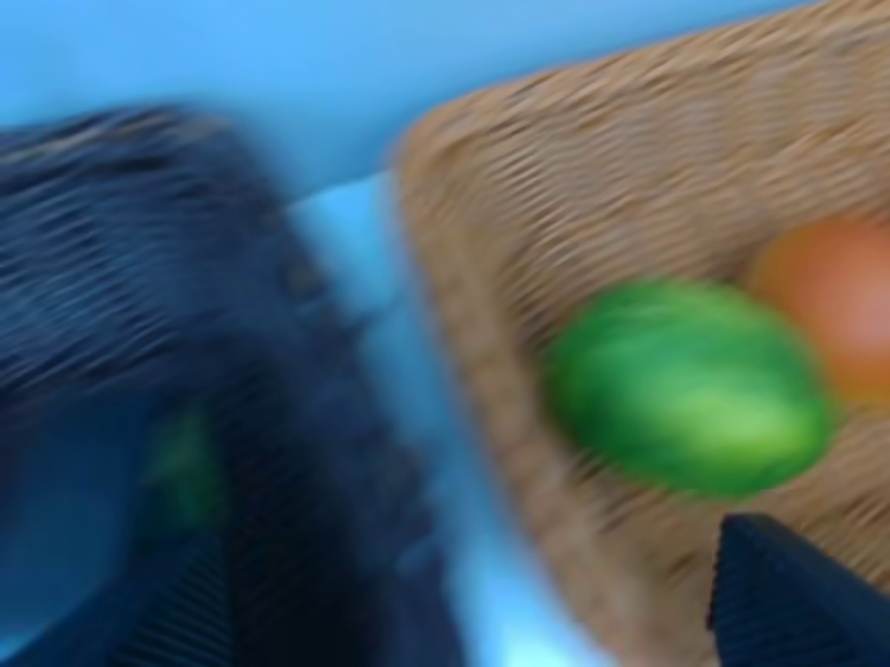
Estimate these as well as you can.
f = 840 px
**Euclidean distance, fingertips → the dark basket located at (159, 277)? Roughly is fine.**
0.19m

